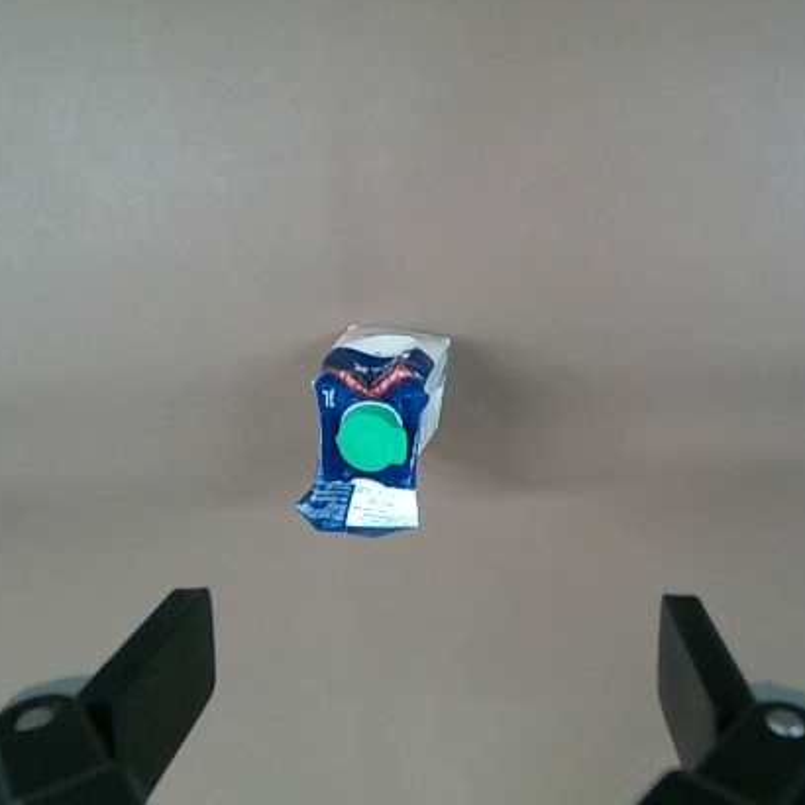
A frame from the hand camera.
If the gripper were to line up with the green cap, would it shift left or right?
Left.

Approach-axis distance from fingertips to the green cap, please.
20.7 centimetres.

